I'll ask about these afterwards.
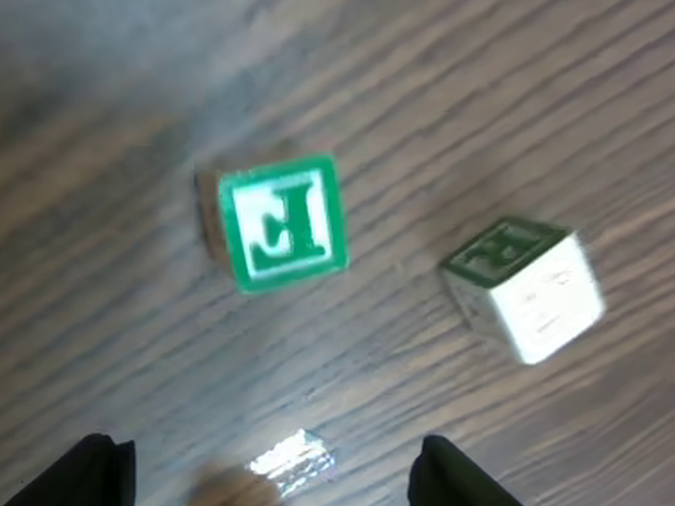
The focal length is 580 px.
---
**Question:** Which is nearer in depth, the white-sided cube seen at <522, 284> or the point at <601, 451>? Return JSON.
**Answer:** {"answer": "white-sided cube seen at <522, 284>"}

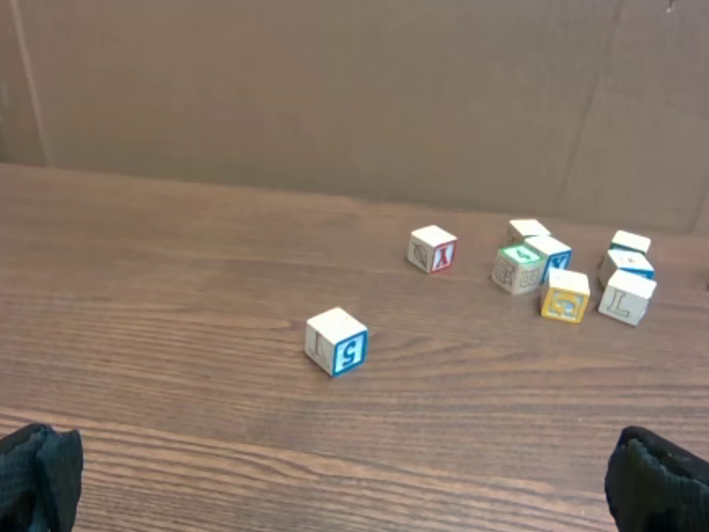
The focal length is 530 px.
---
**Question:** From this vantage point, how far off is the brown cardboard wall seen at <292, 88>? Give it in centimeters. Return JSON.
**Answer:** {"answer_cm": 58.2}

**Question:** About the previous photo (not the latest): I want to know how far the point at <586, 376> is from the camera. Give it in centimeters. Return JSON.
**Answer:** {"answer_cm": 23.4}

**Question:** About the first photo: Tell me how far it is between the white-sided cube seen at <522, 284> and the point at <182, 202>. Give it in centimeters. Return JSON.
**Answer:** {"answer_cm": 10.0}

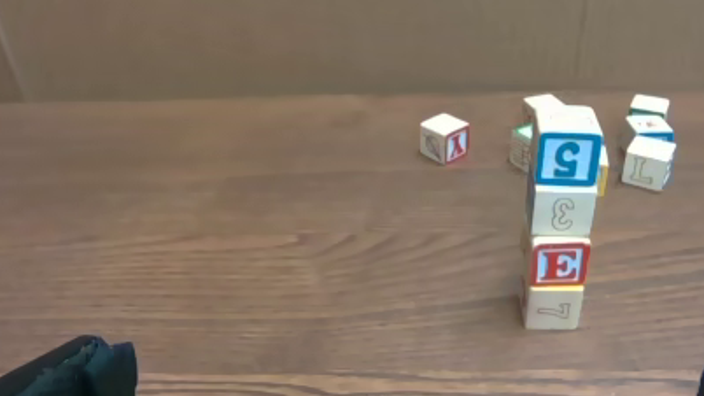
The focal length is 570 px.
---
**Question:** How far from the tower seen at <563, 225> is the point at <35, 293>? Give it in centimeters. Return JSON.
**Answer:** {"answer_cm": 32.7}

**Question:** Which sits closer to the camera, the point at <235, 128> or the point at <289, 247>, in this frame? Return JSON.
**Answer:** {"answer": "point at <289, 247>"}

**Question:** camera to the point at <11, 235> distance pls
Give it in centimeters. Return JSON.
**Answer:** {"answer_cm": 44.1}

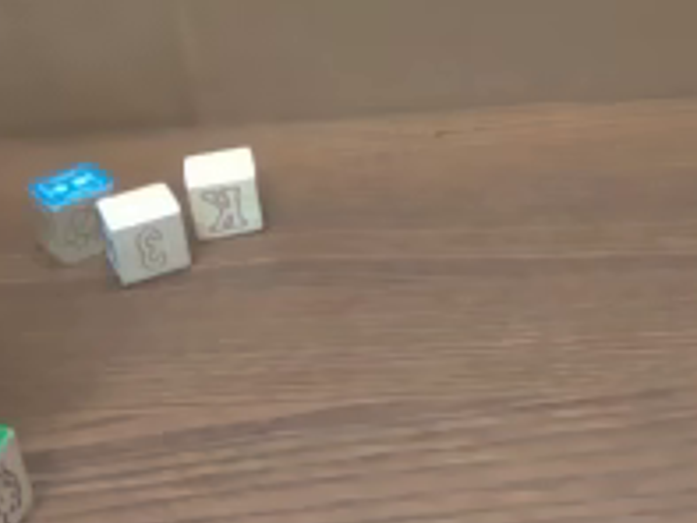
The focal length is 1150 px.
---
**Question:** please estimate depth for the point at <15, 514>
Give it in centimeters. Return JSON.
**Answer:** {"answer_cm": 38.9}

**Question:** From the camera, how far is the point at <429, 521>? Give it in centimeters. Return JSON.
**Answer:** {"answer_cm": 36.6}

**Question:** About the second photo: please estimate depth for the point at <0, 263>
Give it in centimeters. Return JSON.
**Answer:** {"answer_cm": 44.6}

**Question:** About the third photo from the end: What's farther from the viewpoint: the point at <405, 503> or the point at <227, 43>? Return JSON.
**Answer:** {"answer": "point at <227, 43>"}

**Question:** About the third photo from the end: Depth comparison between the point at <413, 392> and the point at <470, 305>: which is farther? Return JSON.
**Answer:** {"answer": "point at <470, 305>"}

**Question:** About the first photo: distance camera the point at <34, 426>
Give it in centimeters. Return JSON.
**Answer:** {"answer_cm": 15.9}

